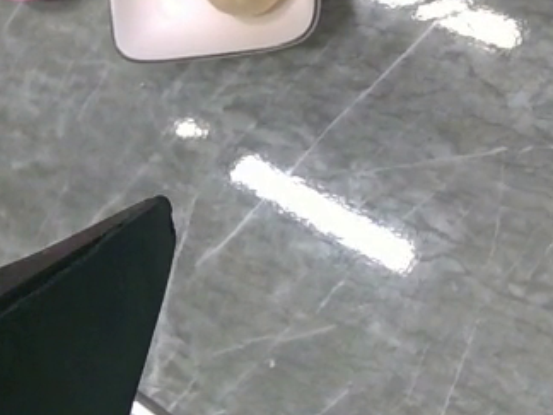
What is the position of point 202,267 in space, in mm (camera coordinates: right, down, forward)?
(-49, 40, 479)

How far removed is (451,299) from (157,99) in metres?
0.246

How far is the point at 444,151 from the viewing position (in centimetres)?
39.0

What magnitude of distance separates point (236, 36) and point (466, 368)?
250 mm

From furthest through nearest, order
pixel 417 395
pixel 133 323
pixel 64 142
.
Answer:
1. pixel 64 142
2. pixel 417 395
3. pixel 133 323

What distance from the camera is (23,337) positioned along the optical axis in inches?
3.85

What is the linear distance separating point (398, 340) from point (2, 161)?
1.134 feet

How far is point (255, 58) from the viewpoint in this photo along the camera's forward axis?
0.447 meters

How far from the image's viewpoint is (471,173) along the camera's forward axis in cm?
38.3

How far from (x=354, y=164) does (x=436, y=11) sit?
0.107 metres

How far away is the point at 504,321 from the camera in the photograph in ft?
1.250

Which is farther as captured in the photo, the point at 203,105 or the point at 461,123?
the point at 203,105

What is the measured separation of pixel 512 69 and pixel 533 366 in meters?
0.170

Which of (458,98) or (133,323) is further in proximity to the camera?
(458,98)

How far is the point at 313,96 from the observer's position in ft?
1.408

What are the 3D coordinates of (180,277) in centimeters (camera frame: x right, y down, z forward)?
(-6.5, 4.7, 48.9)

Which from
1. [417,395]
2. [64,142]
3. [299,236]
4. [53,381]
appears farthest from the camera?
[64,142]

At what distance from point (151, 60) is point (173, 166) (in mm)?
76

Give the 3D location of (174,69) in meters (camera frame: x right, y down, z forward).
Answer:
(-0.070, -0.097, 0.479)

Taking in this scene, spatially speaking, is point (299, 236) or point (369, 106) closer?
point (369, 106)

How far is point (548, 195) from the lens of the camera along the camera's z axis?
36.2 cm

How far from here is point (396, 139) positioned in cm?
40.4

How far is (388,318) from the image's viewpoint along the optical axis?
1.364 ft
